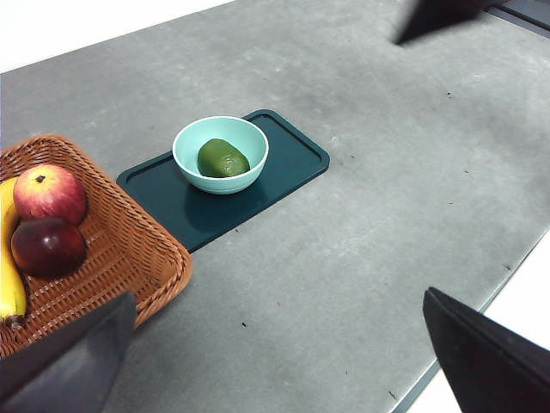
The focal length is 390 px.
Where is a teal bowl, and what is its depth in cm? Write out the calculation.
Location: (247, 138)
Opposite edges: (175, 139), (262, 168)
Apparent span = sqrt((262 - 175)^2 + (168 - 139)^2) = 92 px
Real span ≈ 11.8 cm
Depth = focal length * real span / apparent span = 390 * 11.8 / 92 = 50.0 cm
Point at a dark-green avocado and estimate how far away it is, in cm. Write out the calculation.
Location: (223, 159)
Opposite edges: (198, 158), (247, 158)
Apparent span = 247 - 198 = 49 px
Real span ≈ 6.3 cm
Depth = focal length * real span / apparent span = 390 * 6.3 / 49 = 50.1 cm
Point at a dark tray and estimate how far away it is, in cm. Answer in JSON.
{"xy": [293, 163], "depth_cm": 55.5}
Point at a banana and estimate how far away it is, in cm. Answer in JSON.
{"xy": [8, 274], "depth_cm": 38.3}
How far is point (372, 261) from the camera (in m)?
0.460
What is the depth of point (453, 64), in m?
0.752
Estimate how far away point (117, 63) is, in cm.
70.1
